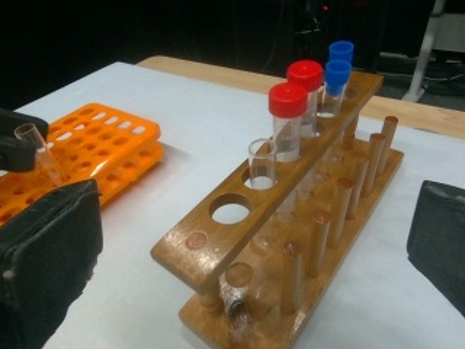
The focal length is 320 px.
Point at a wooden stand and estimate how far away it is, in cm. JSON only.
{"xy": [268, 307], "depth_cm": 19.9}
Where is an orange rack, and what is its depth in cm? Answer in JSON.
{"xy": [105, 149], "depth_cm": 30.4}
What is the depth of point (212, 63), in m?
1.660
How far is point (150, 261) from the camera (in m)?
0.256
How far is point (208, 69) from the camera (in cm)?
59.9
